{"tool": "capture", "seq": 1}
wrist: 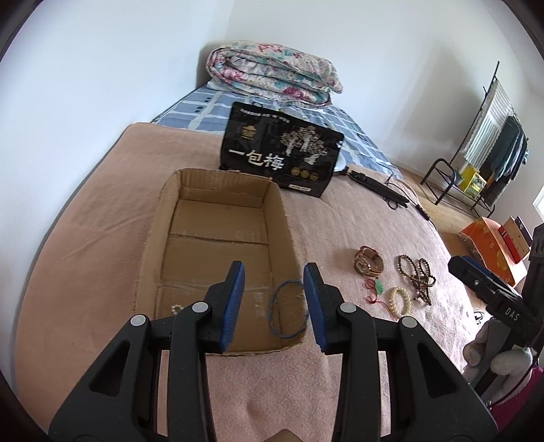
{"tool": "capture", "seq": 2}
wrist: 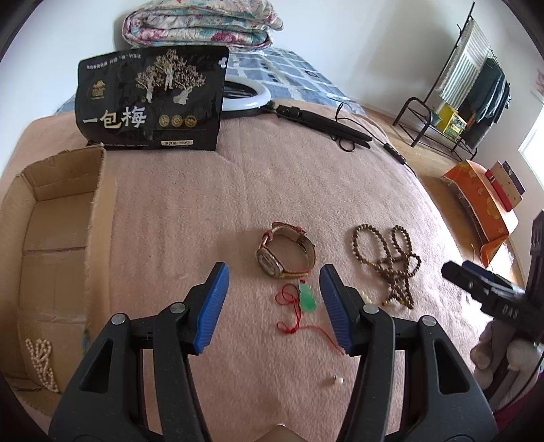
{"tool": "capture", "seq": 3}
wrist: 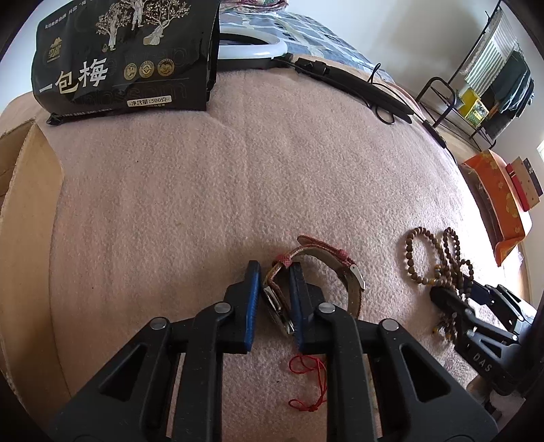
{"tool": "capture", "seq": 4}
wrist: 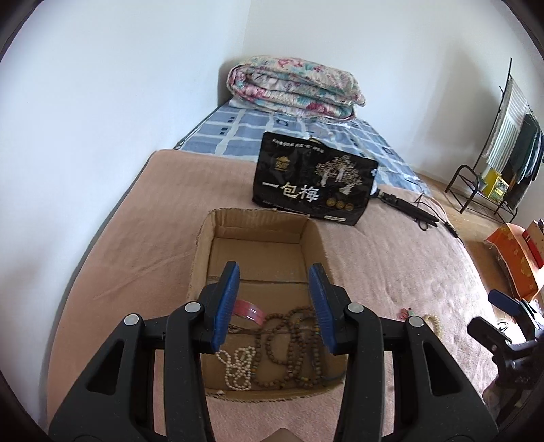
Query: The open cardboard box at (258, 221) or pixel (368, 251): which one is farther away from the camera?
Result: Pixel (368, 251)
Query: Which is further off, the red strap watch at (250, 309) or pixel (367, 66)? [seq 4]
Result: Pixel (367, 66)
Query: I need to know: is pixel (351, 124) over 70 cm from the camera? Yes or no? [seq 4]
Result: Yes
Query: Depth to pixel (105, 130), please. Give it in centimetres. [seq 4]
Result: 28 cm
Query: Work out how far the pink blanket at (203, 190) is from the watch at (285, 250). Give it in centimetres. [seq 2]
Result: 12 cm
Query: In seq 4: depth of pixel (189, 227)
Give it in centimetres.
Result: 35 cm
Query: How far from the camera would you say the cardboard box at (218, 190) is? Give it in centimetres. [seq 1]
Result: 34 cm
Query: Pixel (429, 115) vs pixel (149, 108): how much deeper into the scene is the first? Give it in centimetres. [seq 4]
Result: 91 cm
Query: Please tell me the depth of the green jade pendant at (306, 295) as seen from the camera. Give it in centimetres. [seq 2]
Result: 19 cm
